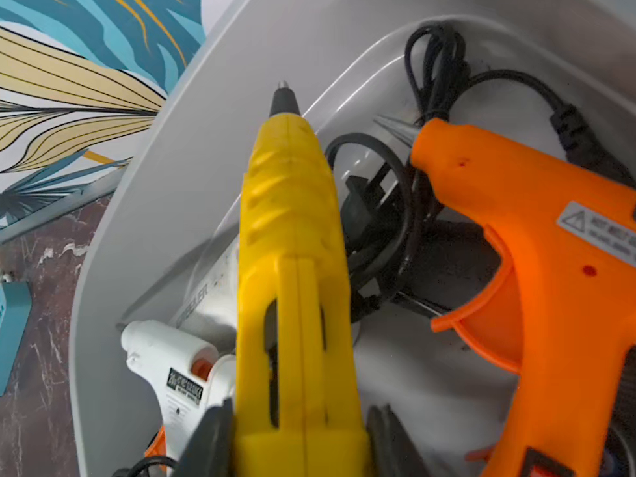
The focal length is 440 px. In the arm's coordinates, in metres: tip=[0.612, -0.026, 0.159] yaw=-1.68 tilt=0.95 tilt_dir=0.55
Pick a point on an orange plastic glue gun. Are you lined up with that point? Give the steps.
Orange plastic glue gun: pixel (583, 282)
Going straight down, the gripper lands at: (300, 430)
Gap right in the image ≈ 0.046 m
Gap up in the image ≈ 0.029 m
Image right, in the arm's axes = (cos(yaw), sin(yaw)) = (cos(-1.68), sin(-1.68)) = (-0.109, -0.994)
Image up, in the arm's axes = (-sin(yaw), cos(yaw)) = (0.994, -0.109)
Move = gap right × image right + gap up × image up = 0.046 × (-0.109, -0.994) + 0.029 × (0.994, -0.109) = (0.024, -0.049) m
Target = tip + move = (0.612, -0.026) + (0.024, -0.049) = (0.636, -0.075) m
Distance to move = √(0.024² + (-0.049)²) = 0.055 m
Lined up (within 0.02 m)? 0.055 ≥ 0.02, so no
